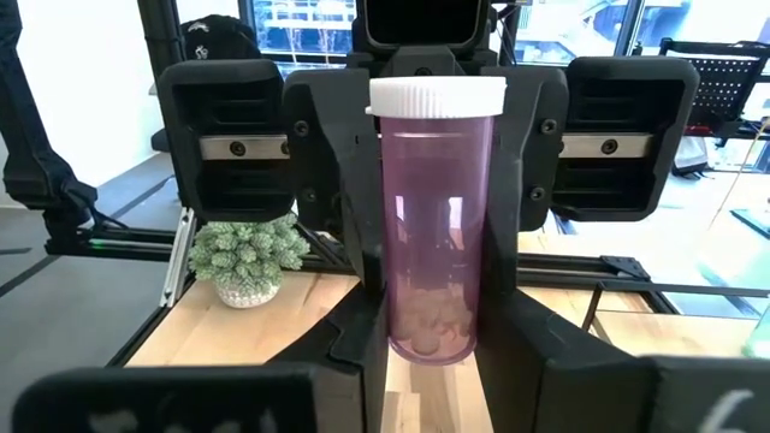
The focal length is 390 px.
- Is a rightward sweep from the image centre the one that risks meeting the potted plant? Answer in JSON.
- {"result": "no"}
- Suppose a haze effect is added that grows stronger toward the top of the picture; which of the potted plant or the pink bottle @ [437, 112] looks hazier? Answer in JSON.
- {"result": "the pink bottle"}
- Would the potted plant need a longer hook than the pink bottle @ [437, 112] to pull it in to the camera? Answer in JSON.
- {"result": "yes"}
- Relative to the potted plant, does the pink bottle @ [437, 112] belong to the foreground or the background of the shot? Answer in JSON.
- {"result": "the foreground"}
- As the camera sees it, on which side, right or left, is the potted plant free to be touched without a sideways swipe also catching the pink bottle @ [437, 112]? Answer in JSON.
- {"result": "left"}
